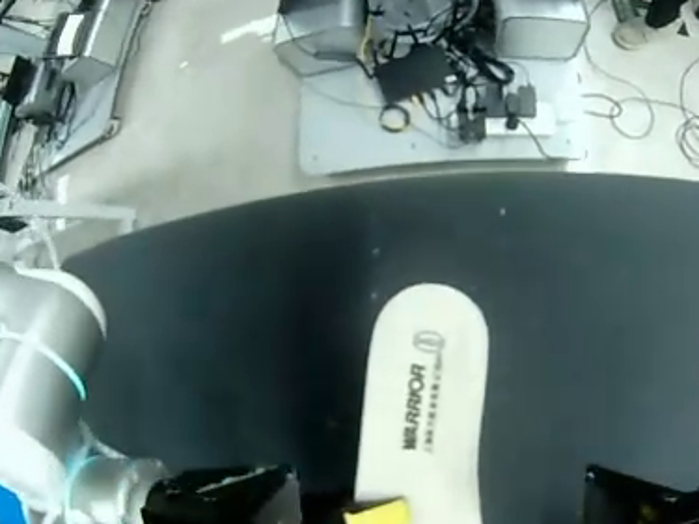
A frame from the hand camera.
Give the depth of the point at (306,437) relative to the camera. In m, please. Roughly 0.400 m.
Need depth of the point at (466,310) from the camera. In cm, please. Its depth is about 20.4 cm.
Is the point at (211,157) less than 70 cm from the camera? No
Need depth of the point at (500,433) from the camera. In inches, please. I'd estimate 13.3 in.
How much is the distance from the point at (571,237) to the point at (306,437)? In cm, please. Approximately 34.3 cm.
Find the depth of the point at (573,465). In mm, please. Close to 314 mm.
